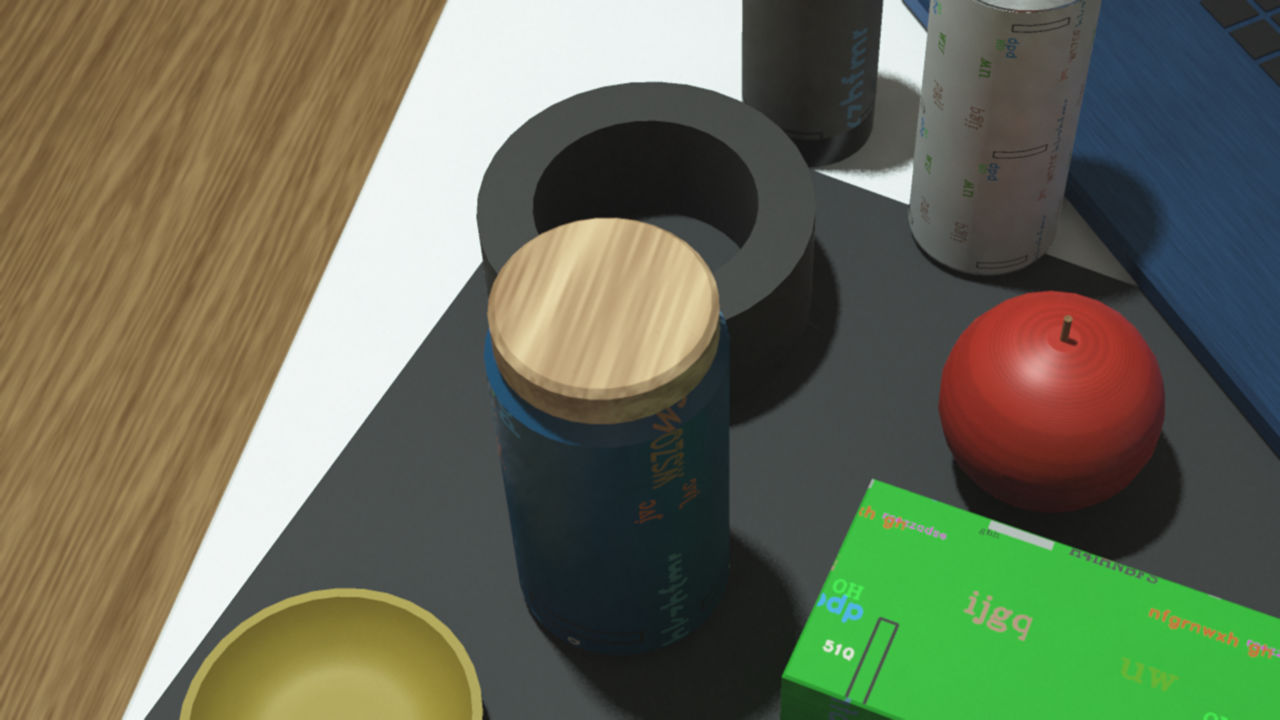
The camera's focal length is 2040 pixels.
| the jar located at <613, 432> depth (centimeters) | 54 |
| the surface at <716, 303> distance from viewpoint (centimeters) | 54 |
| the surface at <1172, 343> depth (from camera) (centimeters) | 70 |
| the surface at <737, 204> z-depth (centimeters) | 72 |
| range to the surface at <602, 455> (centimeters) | 54 |
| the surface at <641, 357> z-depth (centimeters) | 53 |
